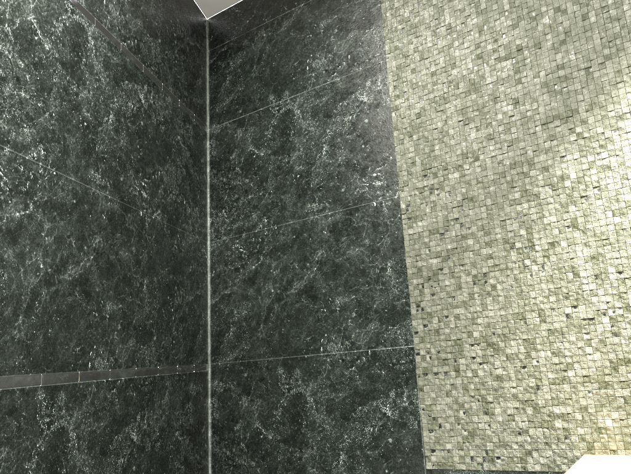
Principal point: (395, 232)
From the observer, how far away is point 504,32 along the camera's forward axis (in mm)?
1880

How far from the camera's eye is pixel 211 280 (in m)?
2.46

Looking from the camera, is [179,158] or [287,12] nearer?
[179,158]

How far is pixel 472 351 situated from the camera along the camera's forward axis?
1.77 meters

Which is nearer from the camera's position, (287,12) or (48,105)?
(48,105)

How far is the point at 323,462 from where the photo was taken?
78.9 inches

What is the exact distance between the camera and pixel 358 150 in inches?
84.1

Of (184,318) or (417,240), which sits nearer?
(417,240)

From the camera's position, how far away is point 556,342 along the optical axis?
164 centimetres

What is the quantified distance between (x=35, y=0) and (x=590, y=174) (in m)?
1.66

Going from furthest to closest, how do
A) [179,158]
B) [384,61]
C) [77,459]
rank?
[179,158] → [384,61] → [77,459]

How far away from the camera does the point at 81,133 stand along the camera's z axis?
1633 millimetres

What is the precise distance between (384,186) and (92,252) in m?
1.00

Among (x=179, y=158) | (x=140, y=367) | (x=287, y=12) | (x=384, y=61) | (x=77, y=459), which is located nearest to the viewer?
(x=77, y=459)

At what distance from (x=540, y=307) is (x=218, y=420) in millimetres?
1482

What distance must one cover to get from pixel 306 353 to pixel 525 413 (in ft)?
2.91

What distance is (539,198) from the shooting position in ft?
5.68

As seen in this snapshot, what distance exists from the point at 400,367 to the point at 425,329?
0.55ft

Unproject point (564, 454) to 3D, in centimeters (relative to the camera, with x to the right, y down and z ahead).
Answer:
(49, 65, 158)

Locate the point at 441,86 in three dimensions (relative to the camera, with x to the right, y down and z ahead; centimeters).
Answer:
(17, -54, 198)

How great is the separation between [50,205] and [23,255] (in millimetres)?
173

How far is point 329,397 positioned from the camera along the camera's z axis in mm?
2033

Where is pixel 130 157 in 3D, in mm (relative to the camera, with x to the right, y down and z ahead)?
(-937, -265, 1898)
